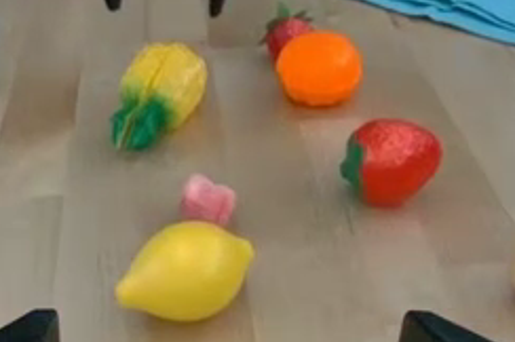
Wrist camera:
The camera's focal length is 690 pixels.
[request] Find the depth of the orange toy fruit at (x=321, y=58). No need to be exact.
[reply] The depth is 42 centimeters.
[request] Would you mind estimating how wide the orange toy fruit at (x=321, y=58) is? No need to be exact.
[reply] It's about 5 centimeters across.
